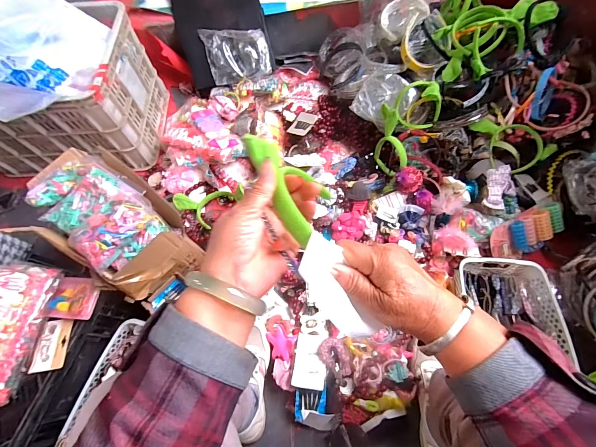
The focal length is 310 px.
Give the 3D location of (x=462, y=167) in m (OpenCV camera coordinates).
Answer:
(0.451, -0.154, 0.840)

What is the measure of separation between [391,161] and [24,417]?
37.49 inches

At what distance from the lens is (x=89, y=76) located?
29.23 inches

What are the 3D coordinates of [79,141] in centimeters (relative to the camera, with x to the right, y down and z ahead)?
(-59.1, -22.3, 83.3)

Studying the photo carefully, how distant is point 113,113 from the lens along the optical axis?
2.523 feet

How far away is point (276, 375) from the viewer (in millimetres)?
678

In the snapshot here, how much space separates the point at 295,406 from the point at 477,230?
1.932 feet

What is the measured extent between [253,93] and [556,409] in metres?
0.98

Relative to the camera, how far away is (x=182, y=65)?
1049mm

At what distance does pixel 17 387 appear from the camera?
1.817ft

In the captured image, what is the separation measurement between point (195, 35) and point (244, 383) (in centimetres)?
104.6

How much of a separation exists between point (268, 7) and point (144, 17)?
39.9 cm

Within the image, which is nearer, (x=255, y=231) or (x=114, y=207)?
(x=255, y=231)

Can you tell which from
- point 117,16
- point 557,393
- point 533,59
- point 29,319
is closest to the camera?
point 557,393

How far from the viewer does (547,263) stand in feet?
2.59

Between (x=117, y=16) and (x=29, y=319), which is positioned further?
(x=117, y=16)

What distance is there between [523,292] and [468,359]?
24.55 inches

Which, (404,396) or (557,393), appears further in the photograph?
(404,396)

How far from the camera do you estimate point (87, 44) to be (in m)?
0.74

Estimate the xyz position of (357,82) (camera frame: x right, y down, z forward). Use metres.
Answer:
(0.176, -0.413, 0.896)

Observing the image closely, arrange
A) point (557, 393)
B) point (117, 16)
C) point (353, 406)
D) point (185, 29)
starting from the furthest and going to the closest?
point (185, 29) → point (117, 16) → point (353, 406) → point (557, 393)

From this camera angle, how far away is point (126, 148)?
2.857ft

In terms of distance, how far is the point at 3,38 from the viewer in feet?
2.06
